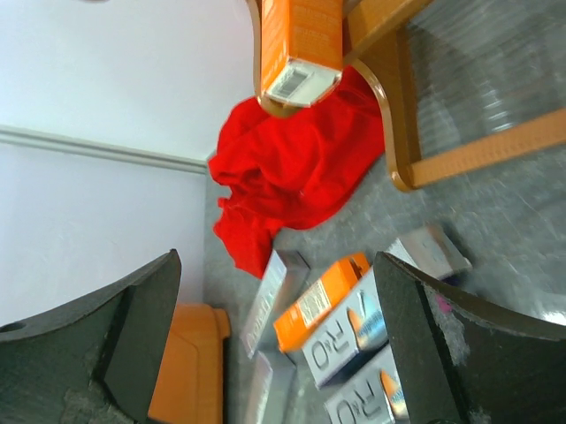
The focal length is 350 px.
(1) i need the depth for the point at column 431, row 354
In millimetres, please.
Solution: 95
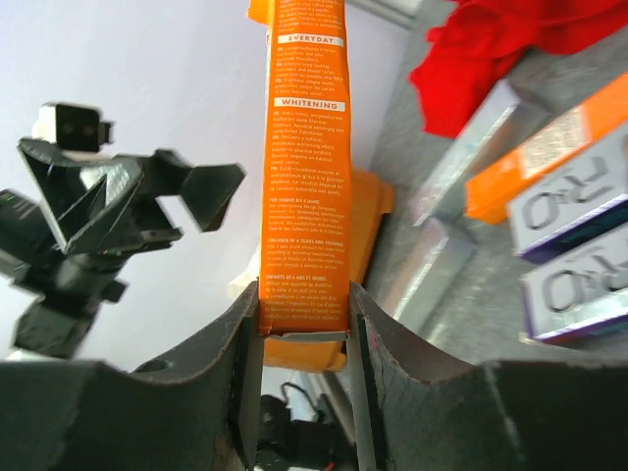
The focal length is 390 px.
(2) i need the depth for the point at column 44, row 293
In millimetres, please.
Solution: 361
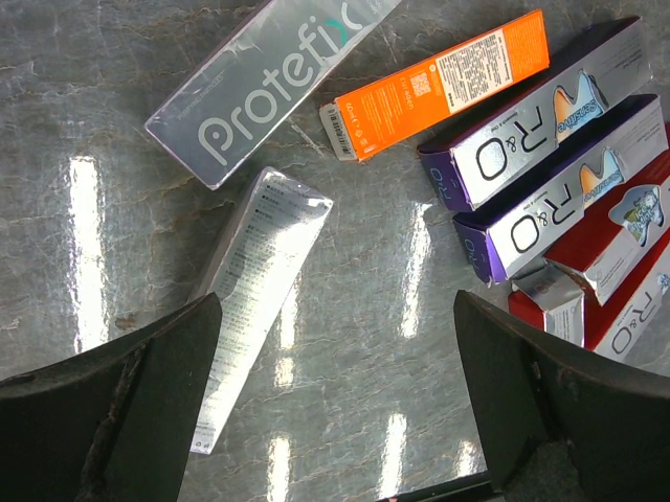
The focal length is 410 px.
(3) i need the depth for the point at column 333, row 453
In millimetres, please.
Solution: 326
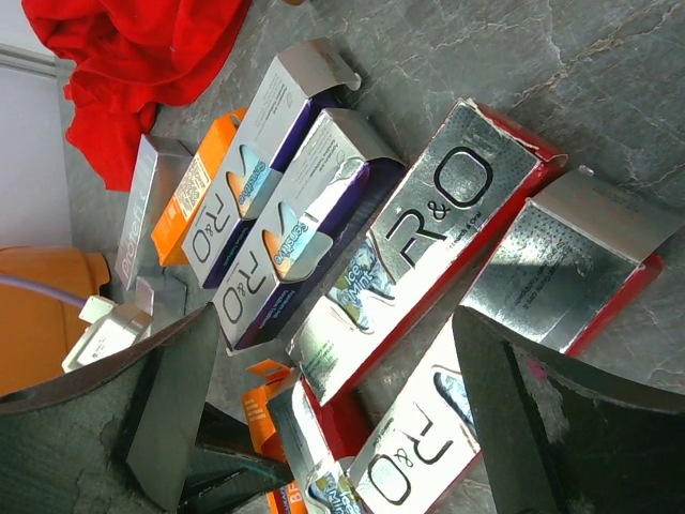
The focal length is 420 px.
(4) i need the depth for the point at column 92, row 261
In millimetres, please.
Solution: 592
